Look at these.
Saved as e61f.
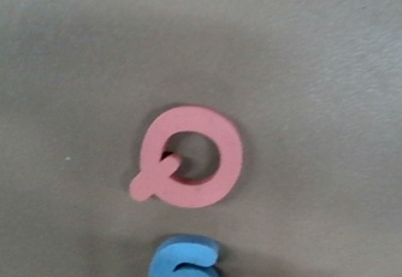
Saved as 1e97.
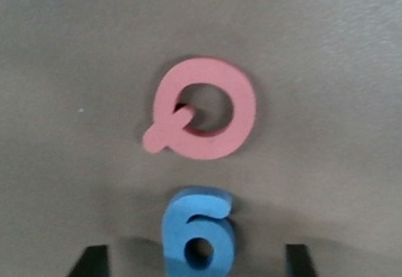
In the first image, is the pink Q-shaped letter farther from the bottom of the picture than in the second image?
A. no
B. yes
A
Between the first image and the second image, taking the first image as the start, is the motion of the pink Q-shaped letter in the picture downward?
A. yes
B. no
B
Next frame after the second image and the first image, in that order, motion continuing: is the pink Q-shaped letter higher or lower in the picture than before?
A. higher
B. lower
B
